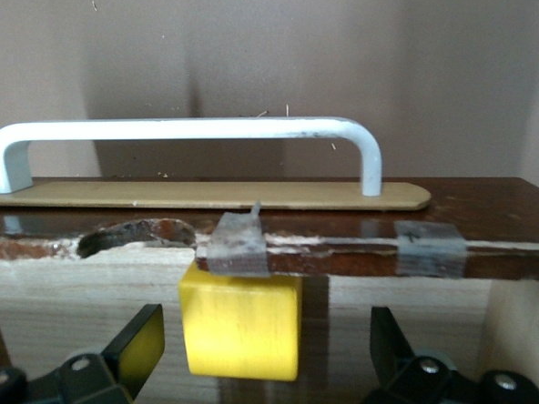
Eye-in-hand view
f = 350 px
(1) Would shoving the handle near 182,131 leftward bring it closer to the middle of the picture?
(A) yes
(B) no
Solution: (B)
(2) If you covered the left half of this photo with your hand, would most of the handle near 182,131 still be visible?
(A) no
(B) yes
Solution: (A)
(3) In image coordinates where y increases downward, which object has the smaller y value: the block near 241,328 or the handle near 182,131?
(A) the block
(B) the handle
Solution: (B)
